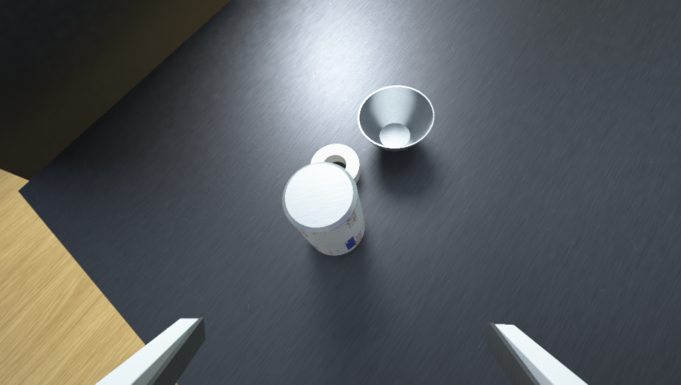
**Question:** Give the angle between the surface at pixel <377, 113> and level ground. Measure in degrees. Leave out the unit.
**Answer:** 57

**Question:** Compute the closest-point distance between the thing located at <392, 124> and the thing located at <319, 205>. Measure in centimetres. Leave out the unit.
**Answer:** 7

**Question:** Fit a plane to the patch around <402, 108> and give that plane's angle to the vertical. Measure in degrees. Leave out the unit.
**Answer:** 33

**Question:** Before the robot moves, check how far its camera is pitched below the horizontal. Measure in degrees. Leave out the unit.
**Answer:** 66

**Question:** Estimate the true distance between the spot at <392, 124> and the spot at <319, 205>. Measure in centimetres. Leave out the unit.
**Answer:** 20

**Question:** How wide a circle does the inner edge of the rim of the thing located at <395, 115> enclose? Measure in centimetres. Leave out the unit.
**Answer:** 9

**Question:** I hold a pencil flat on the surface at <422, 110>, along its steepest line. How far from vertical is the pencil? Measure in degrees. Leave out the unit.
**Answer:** 27

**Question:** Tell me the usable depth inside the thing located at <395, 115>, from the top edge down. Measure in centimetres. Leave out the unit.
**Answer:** 5

